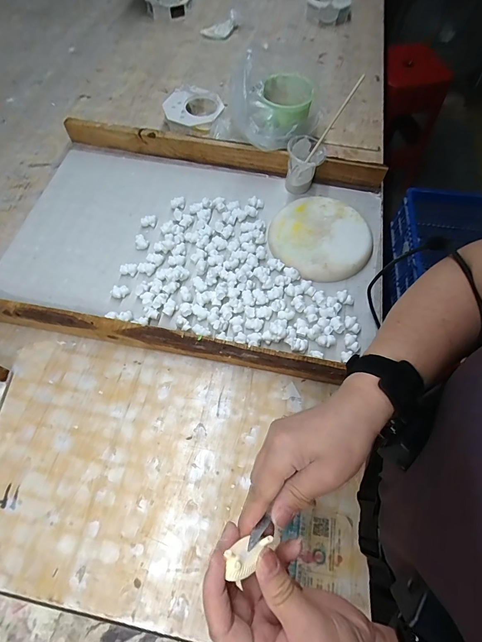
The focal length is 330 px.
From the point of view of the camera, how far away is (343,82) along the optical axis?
27.13 inches

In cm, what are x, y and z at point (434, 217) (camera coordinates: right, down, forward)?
(73.2, -39.2, 124.6)

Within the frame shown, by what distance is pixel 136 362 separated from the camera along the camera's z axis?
458 millimetres

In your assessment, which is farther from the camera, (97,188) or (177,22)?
(177,22)

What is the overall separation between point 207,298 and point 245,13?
798 millimetres

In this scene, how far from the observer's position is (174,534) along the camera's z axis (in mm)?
370

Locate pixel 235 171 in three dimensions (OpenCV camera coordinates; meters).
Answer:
(-0.010, -0.279, 0.613)

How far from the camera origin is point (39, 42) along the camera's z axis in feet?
2.560

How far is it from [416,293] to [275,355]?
0.573 ft

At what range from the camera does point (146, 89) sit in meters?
0.703

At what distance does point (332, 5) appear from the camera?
2.468ft

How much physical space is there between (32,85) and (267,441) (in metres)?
0.885

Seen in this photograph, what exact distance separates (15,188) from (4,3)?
0.665 meters

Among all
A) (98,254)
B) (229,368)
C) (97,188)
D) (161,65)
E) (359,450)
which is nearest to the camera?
(359,450)

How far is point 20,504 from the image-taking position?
382 millimetres

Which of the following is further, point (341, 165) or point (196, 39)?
point (196, 39)

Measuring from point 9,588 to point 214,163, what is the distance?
0.665m

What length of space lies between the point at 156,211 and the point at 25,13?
2.566 feet

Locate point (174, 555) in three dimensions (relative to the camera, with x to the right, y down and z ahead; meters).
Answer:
(-0.073, 0.258, 0.362)

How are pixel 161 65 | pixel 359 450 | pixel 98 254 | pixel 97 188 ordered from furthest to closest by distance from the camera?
pixel 161 65, pixel 97 188, pixel 98 254, pixel 359 450

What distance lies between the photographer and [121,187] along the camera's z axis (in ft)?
1.956

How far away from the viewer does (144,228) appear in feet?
1.787

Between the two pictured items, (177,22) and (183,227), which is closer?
(183,227)
